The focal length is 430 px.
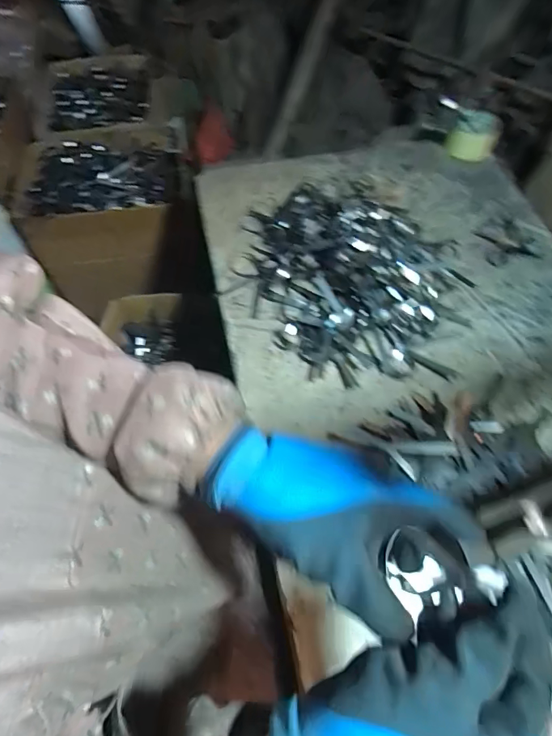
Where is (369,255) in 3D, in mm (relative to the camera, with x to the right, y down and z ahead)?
(126, -150, 570)

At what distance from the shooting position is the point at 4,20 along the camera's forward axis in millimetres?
1489

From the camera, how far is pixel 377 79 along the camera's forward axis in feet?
6.080

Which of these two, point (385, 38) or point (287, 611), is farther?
point (385, 38)

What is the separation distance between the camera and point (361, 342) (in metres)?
0.582

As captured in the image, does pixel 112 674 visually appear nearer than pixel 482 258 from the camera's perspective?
Yes

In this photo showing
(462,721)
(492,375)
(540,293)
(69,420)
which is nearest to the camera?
(462,721)

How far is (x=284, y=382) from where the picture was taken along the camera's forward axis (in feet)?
1.839

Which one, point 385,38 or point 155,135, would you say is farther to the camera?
point 385,38

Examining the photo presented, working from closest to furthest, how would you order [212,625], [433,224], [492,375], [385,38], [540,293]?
[212,625]
[492,375]
[540,293]
[433,224]
[385,38]

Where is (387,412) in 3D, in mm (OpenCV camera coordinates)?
(141, 57, 537)

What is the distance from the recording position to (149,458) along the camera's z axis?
9.95 inches

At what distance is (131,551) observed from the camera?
0.901ft

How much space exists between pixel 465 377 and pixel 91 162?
0.994 meters

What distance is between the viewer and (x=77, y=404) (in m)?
0.265

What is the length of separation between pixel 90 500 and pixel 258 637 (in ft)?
0.993

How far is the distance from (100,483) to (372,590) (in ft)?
0.560

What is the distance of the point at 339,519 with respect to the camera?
24.1 centimetres

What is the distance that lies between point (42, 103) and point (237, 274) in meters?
1.049

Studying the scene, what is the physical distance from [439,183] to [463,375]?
1.353 ft

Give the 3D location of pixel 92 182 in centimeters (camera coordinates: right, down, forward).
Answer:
(-43.9, -44.5, 104.4)

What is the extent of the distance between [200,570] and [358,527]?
15.3 centimetres

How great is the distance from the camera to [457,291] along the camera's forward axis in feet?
2.101
